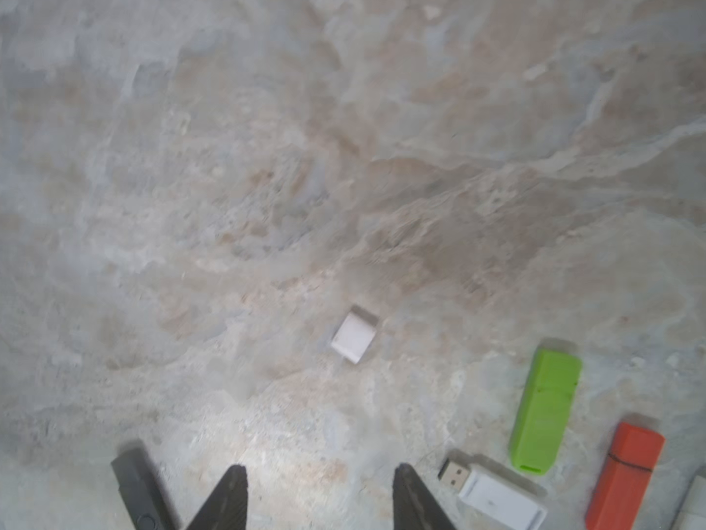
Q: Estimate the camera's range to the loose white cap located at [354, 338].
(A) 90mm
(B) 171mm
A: (B)
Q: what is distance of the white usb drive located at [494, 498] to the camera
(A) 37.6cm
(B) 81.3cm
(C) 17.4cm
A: (C)
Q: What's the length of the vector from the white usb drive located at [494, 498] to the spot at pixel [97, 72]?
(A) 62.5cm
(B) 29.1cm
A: (B)
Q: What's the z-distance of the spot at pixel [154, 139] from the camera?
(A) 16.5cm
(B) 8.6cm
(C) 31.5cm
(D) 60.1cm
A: (A)
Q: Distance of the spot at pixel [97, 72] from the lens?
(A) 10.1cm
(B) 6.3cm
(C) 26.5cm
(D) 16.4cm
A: (D)
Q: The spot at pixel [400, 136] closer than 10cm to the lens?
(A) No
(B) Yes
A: (A)
